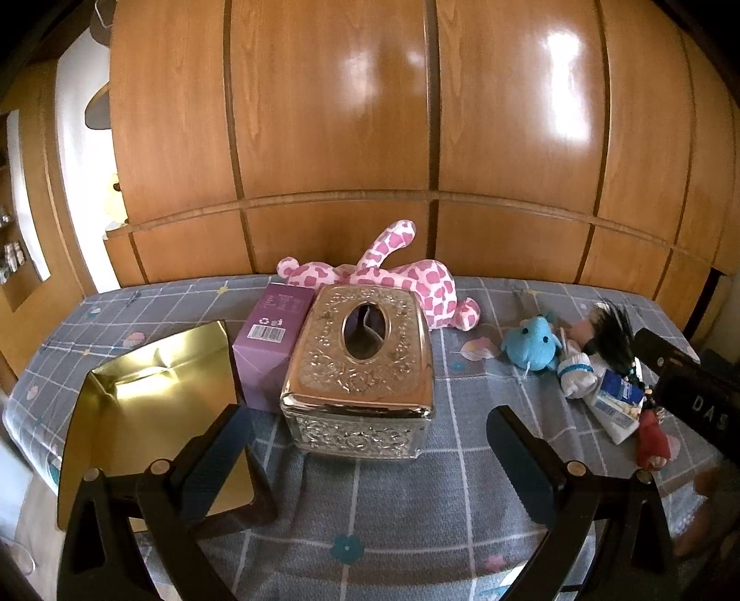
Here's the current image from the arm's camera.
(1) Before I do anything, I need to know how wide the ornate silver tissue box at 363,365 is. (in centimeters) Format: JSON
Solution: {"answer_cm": 11.9}
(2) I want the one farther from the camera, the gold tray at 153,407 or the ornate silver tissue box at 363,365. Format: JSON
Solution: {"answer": "gold tray"}
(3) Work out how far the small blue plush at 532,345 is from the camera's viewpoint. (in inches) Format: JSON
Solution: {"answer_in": 13.2}
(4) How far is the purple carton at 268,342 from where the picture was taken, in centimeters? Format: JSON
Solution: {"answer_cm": 26.0}
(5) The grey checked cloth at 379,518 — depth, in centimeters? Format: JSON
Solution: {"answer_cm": 21.4}
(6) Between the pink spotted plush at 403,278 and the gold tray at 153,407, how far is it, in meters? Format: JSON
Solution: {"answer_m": 0.389}
